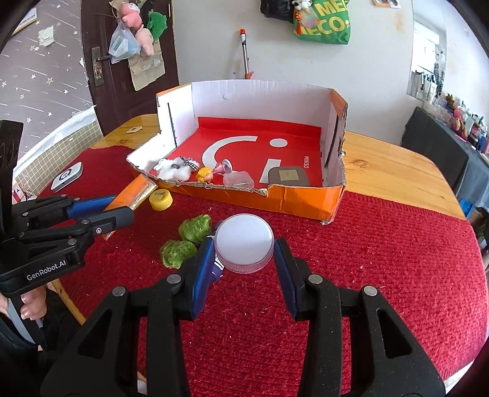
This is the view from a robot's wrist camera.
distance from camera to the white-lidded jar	0.114 m.
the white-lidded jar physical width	0.037 m.
